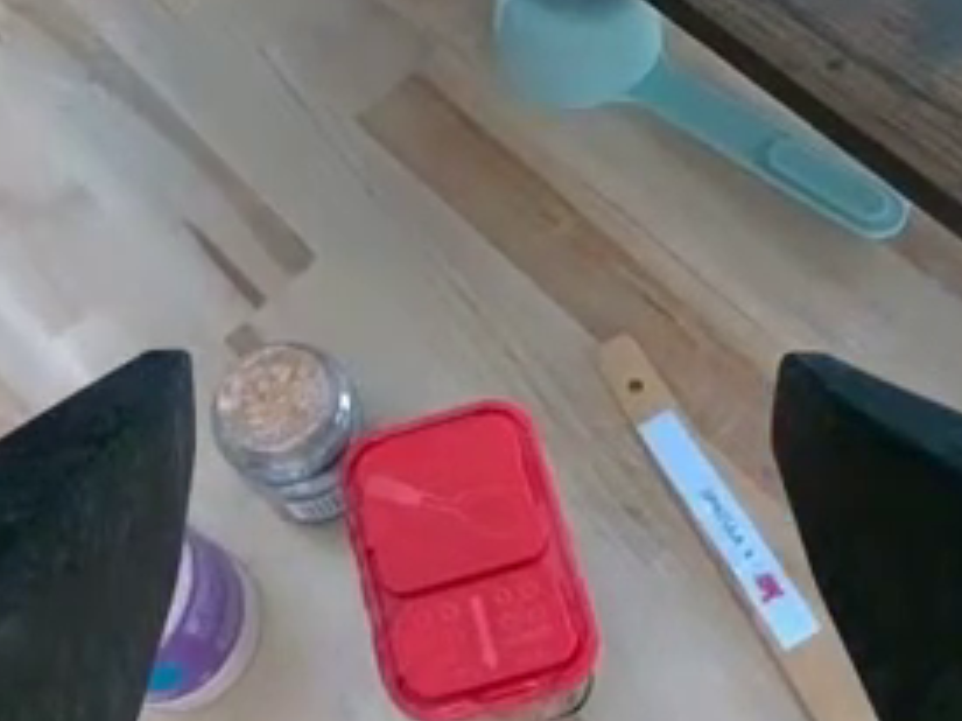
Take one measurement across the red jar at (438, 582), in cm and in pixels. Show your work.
Real size ~ 4.7 cm
Opposite edges: (368, 603), (569, 545)
Size in pixels = sqrt((569 - 368)**2 + (603 - 545)**2) = 209 px
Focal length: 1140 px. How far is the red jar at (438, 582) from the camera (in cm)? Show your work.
Depth = focal length * real size / size in pixels = 1140 * 4.7 / 209 = 25.6 cm
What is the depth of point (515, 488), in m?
0.259
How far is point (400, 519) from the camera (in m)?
0.259
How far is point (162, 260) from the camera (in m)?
0.397
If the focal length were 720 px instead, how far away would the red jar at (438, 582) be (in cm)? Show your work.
Depth = focal length * real size / size in pixels = 720 * 4.7 / 209 = 16.2 cm
